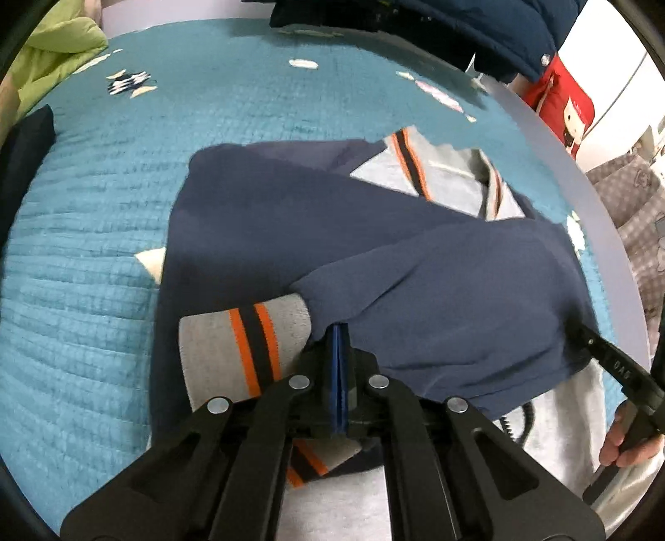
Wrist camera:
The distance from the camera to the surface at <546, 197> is 30 cm.
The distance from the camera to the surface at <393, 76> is 33 cm.
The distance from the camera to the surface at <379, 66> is 34 cm.
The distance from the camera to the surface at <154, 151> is 14 cm.
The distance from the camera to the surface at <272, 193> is 15 cm.
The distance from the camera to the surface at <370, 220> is 16 cm.
